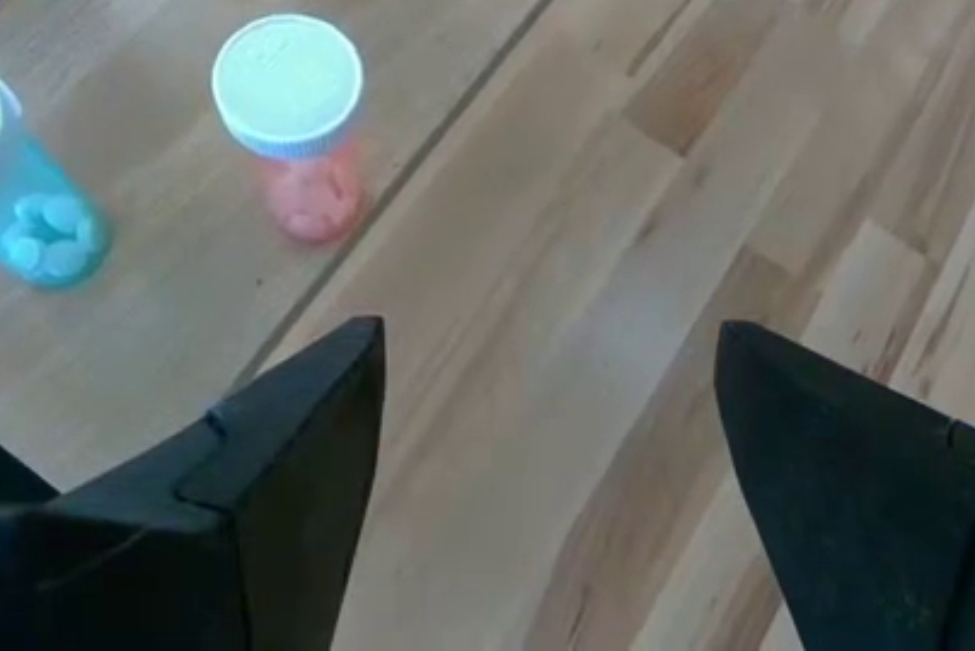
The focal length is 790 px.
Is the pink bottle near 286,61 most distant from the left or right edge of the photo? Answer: Right.
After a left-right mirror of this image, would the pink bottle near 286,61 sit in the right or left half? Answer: Right.
